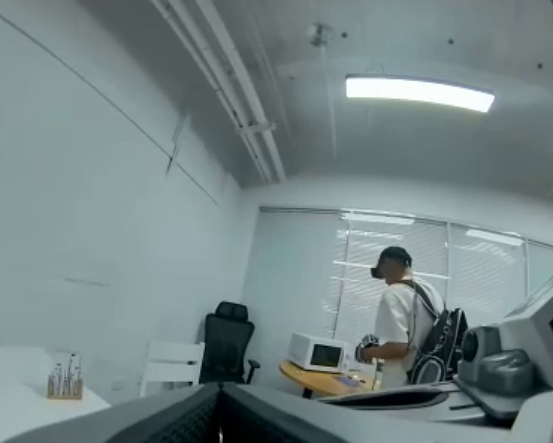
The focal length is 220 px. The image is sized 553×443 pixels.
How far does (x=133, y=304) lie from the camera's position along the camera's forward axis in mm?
1285

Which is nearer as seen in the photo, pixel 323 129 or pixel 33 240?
pixel 33 240

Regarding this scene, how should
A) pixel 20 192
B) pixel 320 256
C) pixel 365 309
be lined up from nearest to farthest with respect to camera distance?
pixel 20 192 → pixel 365 309 → pixel 320 256

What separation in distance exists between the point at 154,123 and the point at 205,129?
0.756m

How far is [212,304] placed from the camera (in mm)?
2365

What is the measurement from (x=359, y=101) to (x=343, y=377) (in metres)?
2.985

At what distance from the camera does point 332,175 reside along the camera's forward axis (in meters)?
2.933

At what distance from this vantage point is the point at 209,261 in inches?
90.43

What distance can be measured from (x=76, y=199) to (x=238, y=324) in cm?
184.3

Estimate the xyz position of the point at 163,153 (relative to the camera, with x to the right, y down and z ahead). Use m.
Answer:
(-0.849, -0.569, 1.635)

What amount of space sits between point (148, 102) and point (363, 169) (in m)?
2.443

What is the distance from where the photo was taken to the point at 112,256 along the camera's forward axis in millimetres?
1153

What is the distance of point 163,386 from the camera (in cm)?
151.3

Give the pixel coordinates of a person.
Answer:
[401,324]

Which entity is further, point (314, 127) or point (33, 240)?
point (314, 127)

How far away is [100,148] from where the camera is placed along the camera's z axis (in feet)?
3.566

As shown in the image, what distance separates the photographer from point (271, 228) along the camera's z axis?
9.181ft

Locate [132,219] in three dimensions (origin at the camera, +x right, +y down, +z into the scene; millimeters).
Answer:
(-948, -51, 1320)
